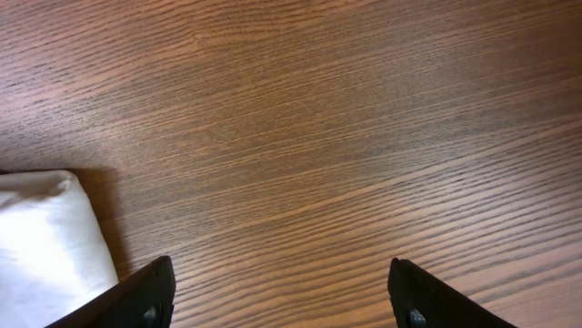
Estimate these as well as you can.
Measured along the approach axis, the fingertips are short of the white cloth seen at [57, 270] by 70mm.
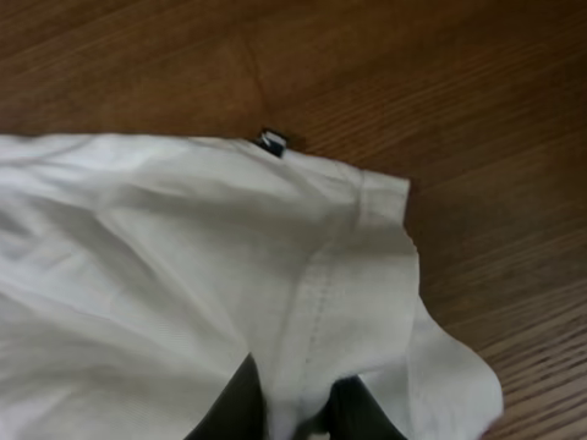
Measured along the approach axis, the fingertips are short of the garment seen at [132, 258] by 76mm.
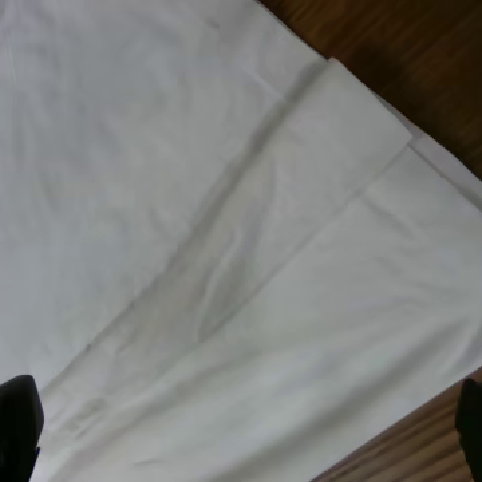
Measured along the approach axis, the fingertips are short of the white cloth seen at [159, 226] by 135mm.
